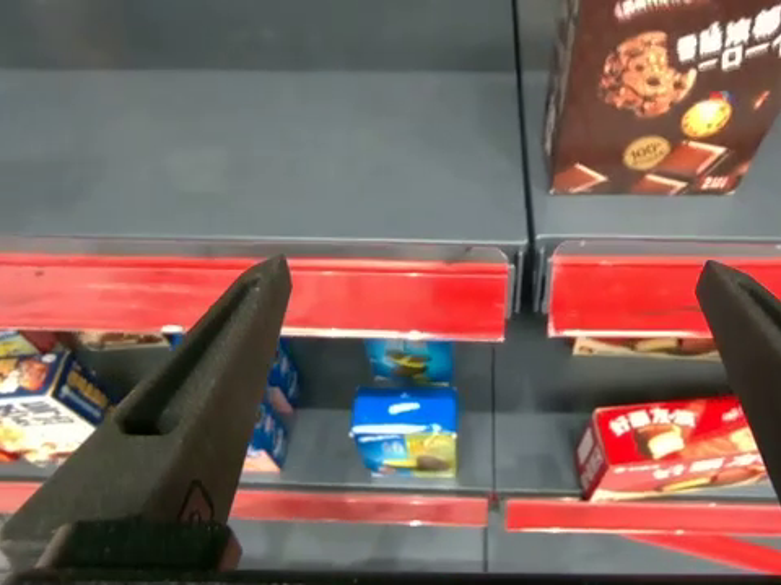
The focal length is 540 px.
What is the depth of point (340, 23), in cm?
35.3
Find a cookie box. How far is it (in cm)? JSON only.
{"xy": [26, 403], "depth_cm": 47.4}
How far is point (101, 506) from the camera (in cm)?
6.3
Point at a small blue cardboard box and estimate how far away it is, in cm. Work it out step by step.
Location: (405, 416)
Edges: (350, 432), (456, 432)
Span in pixels = 456 − 350 = 106 px
Physical span ≈ 9.3 cm
Distance = focal length × physical span / span in pixels = 540 × 9.3 / 106 = 47.4 cm
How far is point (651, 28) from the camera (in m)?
0.186
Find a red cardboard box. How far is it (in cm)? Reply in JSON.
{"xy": [659, 447], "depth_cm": 46.7}
